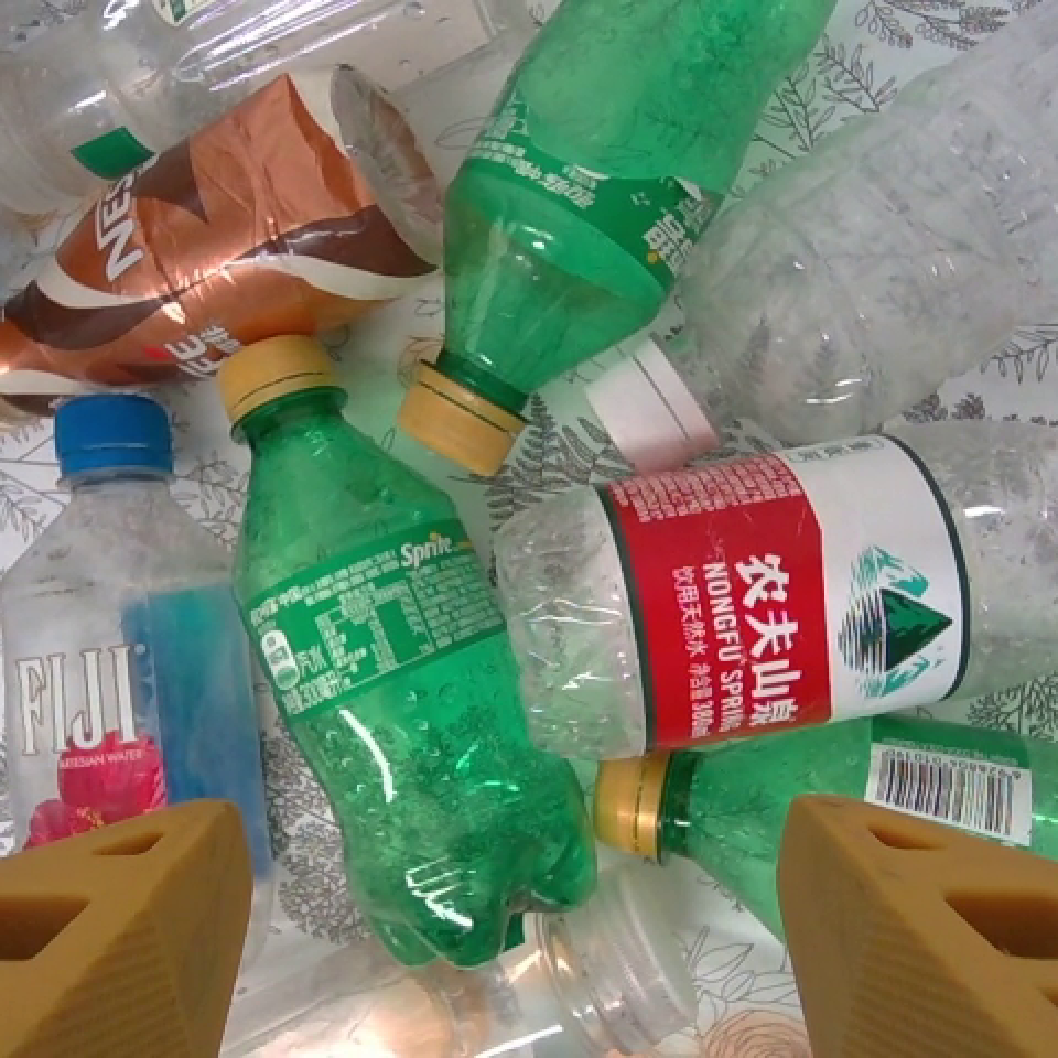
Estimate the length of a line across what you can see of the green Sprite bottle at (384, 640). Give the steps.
Actual size ~ 16.1 cm
Opposite edges: (262, 337), (508, 944)
Apparent size = sqrt((508 - 262)**2 + (944 - 337)**2) = 655 px
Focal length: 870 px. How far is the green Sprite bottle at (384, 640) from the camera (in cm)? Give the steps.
Distance from the camera = focal length * actual size / apparent size = 870 * 16.1 / 655 = 21.4 cm
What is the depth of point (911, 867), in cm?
7.4
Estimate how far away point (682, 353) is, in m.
0.200
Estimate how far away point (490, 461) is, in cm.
21.8
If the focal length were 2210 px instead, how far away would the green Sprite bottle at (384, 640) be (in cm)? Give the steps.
Distance from the camera = focal length * actual size / apparent size = 2210 * 16.1 / 655 = 54.3 cm
